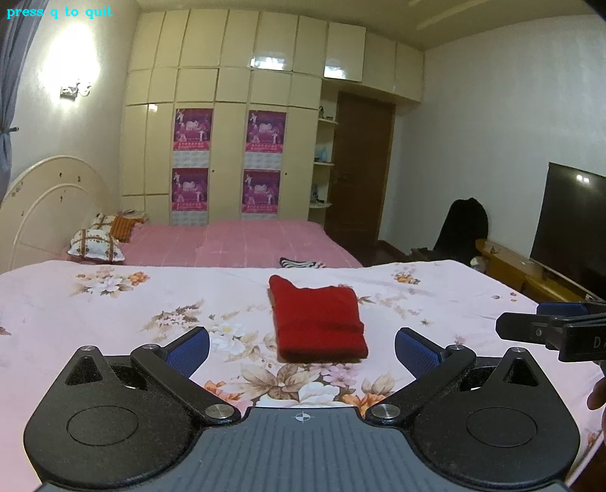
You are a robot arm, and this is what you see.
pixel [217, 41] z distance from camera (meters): 2.19
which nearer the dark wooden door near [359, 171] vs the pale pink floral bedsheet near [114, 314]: pale pink floral bedsheet
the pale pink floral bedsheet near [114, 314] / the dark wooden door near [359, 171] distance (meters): 3.63
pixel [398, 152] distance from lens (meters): 3.61
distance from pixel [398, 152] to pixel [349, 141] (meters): 0.74
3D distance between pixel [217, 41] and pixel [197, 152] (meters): 1.24
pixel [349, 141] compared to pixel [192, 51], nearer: pixel [192, 51]
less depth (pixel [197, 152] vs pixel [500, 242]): pixel [500, 242]
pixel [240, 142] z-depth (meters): 2.72
